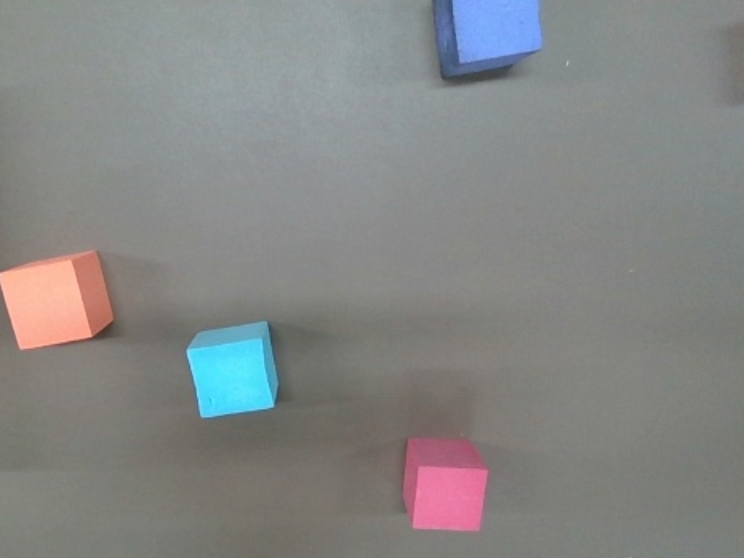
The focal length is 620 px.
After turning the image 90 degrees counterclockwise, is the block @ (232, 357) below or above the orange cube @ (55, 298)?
above

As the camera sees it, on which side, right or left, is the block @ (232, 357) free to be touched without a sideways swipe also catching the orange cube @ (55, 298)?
right

